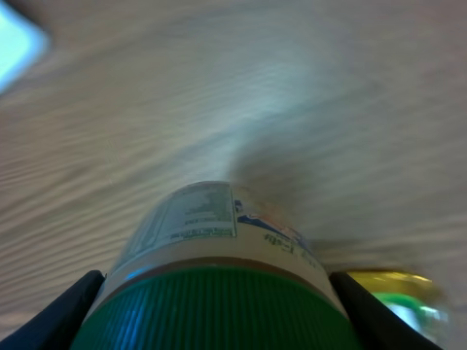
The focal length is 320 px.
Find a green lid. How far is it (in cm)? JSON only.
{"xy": [213, 306], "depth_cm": 5.8}
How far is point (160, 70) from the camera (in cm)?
27.4
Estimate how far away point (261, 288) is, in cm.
6.2
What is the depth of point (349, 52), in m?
0.252
